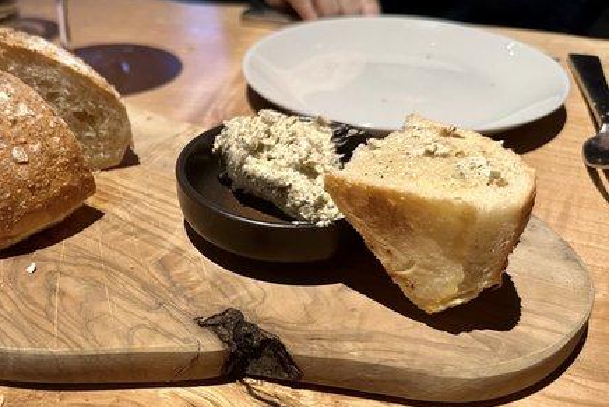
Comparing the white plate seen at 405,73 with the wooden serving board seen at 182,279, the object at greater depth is the white plate.
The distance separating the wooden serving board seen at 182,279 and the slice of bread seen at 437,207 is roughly 12.6 cm.
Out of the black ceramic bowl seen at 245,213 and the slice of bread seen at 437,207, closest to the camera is the slice of bread.
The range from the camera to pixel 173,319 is 48.1 cm.
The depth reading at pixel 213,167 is 56.2 cm.
